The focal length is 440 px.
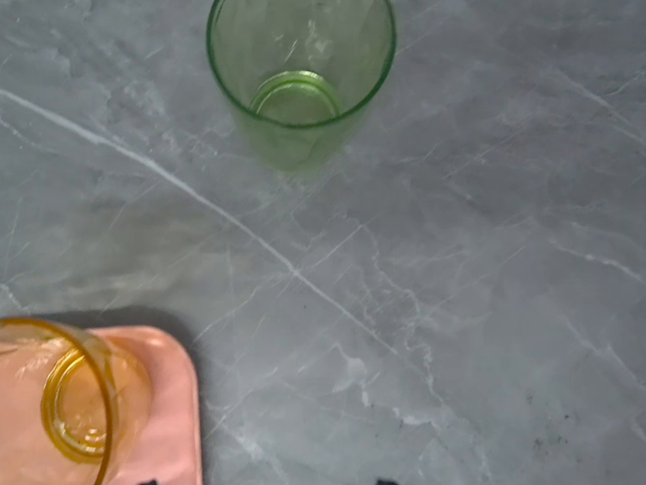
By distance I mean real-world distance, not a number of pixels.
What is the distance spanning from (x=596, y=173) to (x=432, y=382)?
158 mm

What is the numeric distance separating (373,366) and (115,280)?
6.43 inches

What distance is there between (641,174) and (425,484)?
0.717 ft

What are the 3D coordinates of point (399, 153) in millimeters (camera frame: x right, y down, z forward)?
(45, -52, 287)

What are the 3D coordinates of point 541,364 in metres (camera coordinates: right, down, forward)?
(0.123, 0.067, 0.272)

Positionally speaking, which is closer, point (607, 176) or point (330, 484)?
point (330, 484)

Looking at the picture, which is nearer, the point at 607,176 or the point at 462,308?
the point at 462,308

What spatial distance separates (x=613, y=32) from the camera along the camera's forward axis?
31.6cm

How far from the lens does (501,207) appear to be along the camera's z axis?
11.31 inches

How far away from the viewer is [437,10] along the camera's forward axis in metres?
0.31

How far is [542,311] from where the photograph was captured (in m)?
0.28

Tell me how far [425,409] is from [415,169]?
0.14 meters

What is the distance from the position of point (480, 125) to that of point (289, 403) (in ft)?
0.66

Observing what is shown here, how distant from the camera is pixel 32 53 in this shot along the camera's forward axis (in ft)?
0.90

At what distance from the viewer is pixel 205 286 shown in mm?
260

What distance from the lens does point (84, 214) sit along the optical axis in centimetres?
26.0

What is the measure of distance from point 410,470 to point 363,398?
4.4 cm

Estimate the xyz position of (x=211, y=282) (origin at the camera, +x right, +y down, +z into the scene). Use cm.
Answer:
(-6.9, 2.3, 26.1)

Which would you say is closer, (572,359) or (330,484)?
(330,484)

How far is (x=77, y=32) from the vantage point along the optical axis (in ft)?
0.92

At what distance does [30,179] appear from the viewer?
260 mm
